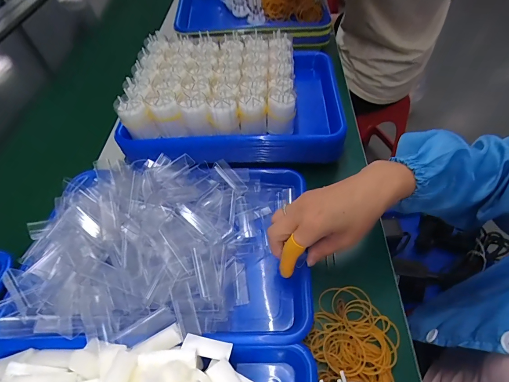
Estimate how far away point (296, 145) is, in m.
0.427
